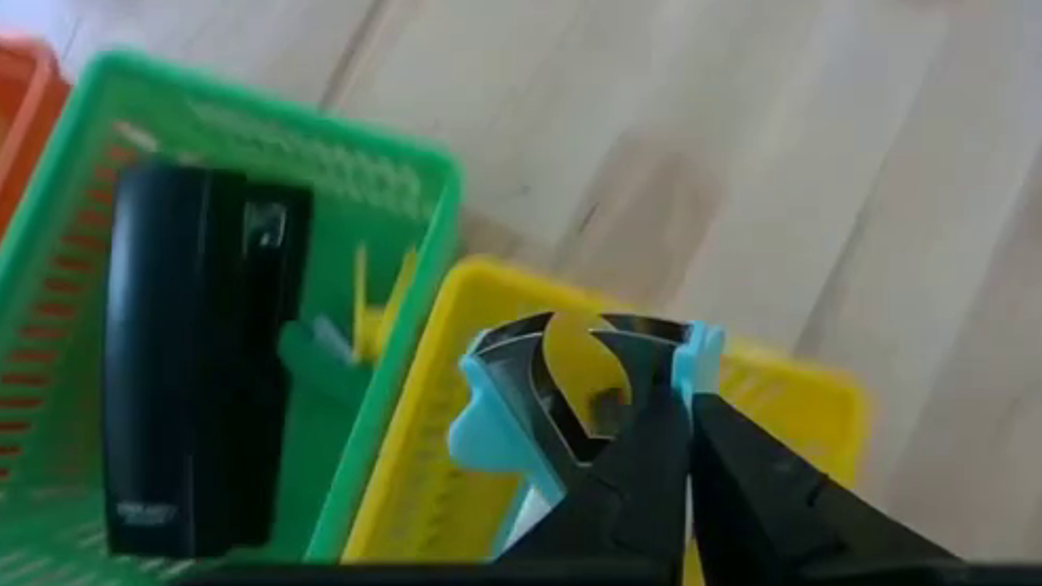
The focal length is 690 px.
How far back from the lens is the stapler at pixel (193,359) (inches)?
8.4 inches

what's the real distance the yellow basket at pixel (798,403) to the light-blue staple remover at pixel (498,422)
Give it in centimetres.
10.4 centimetres

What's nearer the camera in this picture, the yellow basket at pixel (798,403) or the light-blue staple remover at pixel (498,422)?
The light-blue staple remover

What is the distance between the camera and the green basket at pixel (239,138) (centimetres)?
22.0 centimetres

